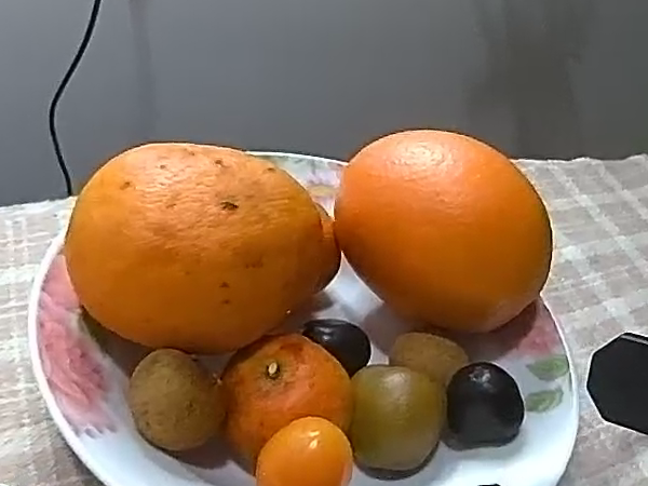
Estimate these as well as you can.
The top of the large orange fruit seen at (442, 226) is 3.1 in above the table.
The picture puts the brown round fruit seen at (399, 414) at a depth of 7.3 in.
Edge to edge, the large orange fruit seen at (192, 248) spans 2.8 in.
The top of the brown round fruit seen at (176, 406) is 1.7 in above the table.
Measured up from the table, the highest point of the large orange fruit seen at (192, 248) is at 3.0 in.
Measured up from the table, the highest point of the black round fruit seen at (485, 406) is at 1.5 in.
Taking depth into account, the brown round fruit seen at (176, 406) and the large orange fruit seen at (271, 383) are 1.1 in apart.
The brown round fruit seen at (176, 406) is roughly 1.1 in across.
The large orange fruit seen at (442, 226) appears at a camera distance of 7.4 in.
